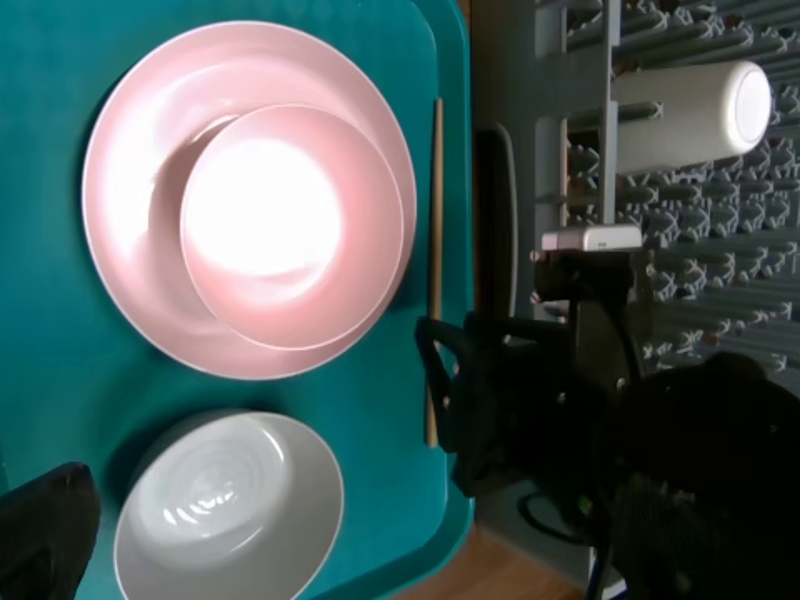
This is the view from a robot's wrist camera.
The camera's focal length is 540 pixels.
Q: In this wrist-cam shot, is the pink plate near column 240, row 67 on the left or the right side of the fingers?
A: left
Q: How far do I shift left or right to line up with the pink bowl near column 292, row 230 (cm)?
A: 3.8 centimeters to the left
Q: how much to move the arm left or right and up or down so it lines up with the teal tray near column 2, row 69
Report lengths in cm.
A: 15.7 centimeters to the left, then 6.0 centimeters up
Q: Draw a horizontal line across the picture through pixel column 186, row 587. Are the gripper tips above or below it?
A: above
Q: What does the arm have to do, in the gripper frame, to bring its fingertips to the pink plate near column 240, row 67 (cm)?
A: 6.1 centimeters to the left, then 5.8 centimeters up, then 23.6 centimeters forward
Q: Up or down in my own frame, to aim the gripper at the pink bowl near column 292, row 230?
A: down
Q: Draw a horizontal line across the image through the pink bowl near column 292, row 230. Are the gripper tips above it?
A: no
